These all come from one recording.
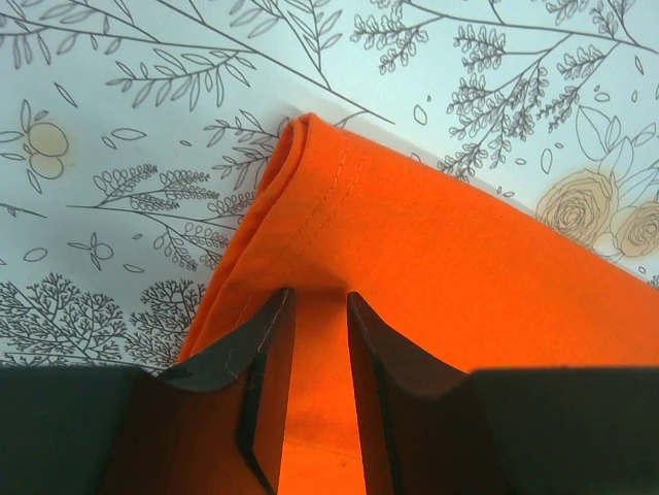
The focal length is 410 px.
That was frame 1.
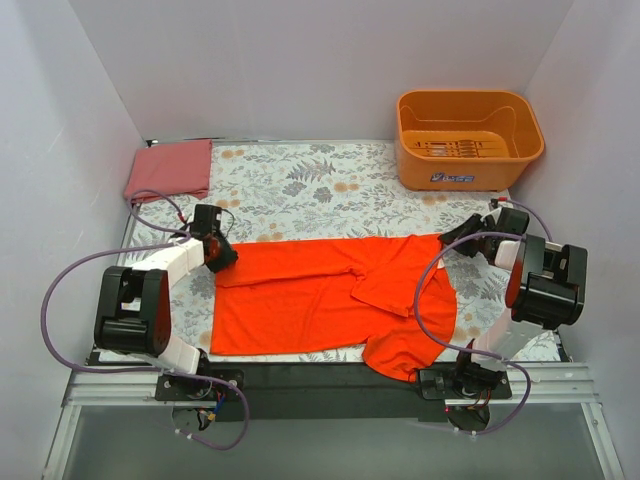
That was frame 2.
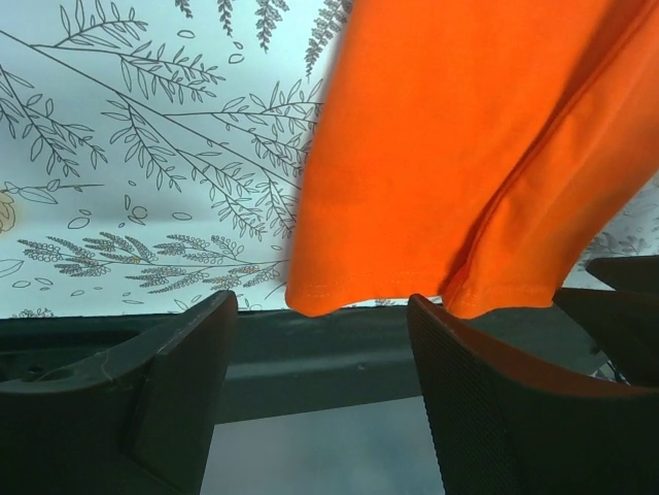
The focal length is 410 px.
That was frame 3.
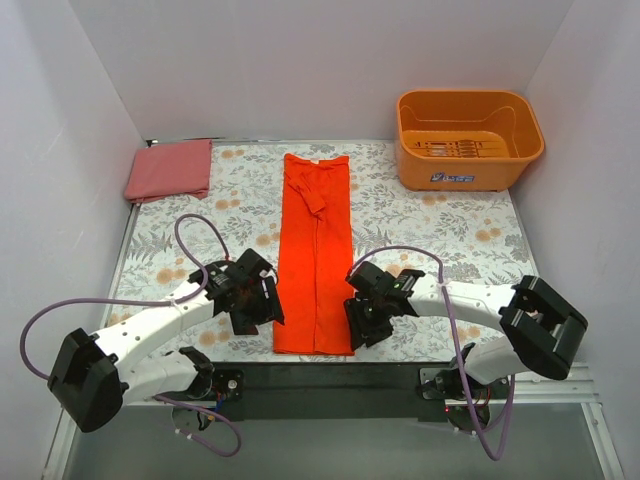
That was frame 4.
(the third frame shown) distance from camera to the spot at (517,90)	167 mm.
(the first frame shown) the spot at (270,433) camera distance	91 mm.
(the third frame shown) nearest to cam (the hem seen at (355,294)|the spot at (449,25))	The spot at (449,25).
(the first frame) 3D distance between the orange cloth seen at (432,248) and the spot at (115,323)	118 mm.
